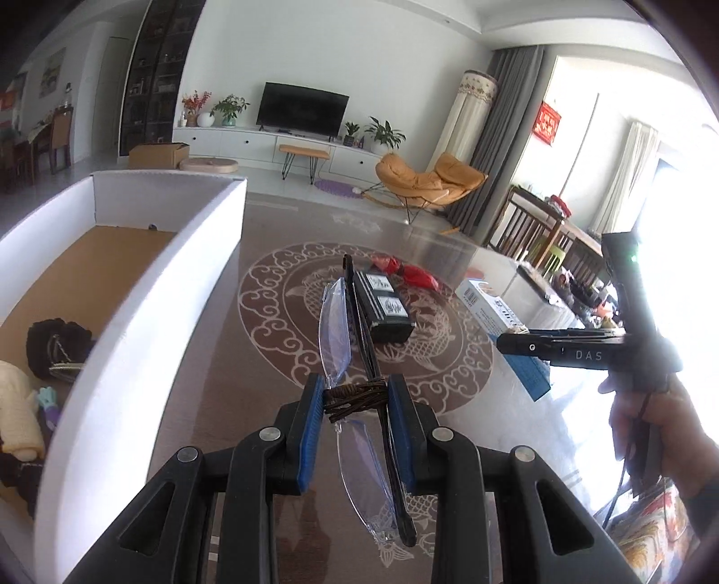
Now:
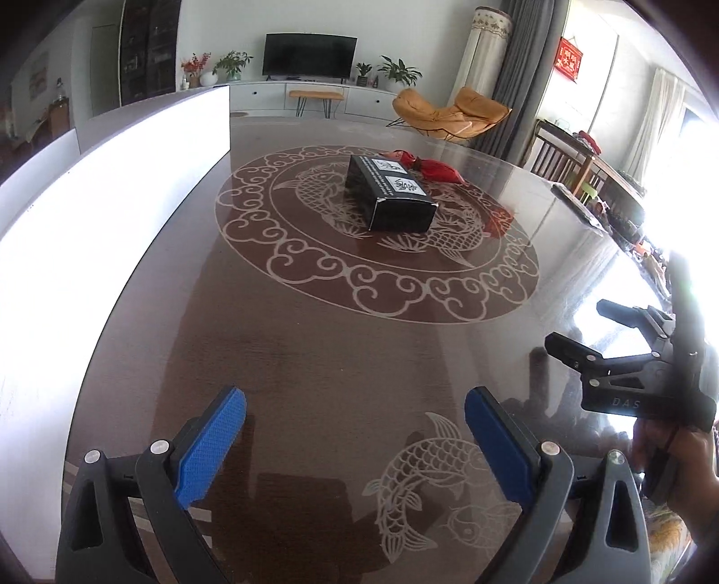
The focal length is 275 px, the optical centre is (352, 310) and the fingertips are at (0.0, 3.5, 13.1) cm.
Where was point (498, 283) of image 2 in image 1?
[457, 382]
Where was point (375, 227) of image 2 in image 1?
[367, 340]
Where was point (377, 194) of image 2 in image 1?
[371, 317]
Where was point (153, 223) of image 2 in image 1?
[191, 323]
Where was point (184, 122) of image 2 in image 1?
[216, 229]
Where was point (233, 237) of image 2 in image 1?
[261, 344]
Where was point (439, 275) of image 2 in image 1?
[413, 380]
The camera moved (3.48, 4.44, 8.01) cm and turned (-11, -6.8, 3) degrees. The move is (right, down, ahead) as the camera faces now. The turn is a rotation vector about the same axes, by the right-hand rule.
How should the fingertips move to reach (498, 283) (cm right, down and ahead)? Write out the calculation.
Same point in image 1: (457, 382)
Lens distortion: too large to triangulate
Depth by eye ≈ 21.8 cm
Right of the camera ≈ 12.9 cm
Down from the camera ≈ -2.4 cm
From the fingertips = (right, down, depth) − fingertips = (12.9, -2.4, 21.8) − (0.0, 3.5, 13.1) = (12.9, -5.9, 8.7) cm
Would closing now pinch that exact spot? no
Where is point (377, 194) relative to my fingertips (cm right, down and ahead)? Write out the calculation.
Same point in image 1: (371, 317)
Lens distortion: too large to triangulate
Depth by eye ≈ 20.6 cm
Right of the camera ≈ 2.0 cm
Down from the camera ≈ -9.3 cm
From the fingertips = (right, down, depth) − fingertips = (2.0, -9.3, 20.6) − (0.0, 3.5, 13.1) = (2.0, -12.8, 7.5) cm
Would closing now pinch that exact spot? no
